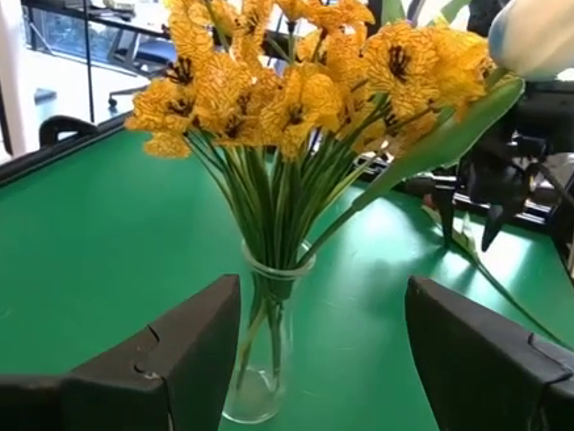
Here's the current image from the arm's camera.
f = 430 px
Query: Report the depth value at the point at [234, 222]. Use a full sentence.
Result: By my estimate, the point at [234, 222] is 540 mm from the camera.
Query: the depth at the point at [174, 97]? Use a full sentence.
Result: The estimated depth of the point at [174, 97] from the camera is 140 mm.
Query: Which sits closer to the camera, the point at [298, 250] or the point at [47, 7], in this frame? Use a full sentence.
Result: Looking at the point at [298, 250] and the point at [47, 7], the camera sits closer to the point at [298, 250].
Query: Is the point at [38, 191] less than 290 mm away from where the picture was taken? Reply YES or NO.
Result: NO
Query: Quick one: depth of the point at [537, 354]? Use a full sentence.
Result: The photo places the point at [537, 354] at a depth of 67 mm.
Query: Give me the range from the camera to the point at [105, 59]. Tell me briefly.
Result: The point at [105, 59] sits 3171 mm from the camera.
Query: How far do you reckon the point at [47, 7] is from the point at [105, 59]? Use a full sentence.
Result: The distance of the point at [47, 7] from the point at [105, 59] is about 1216 mm.
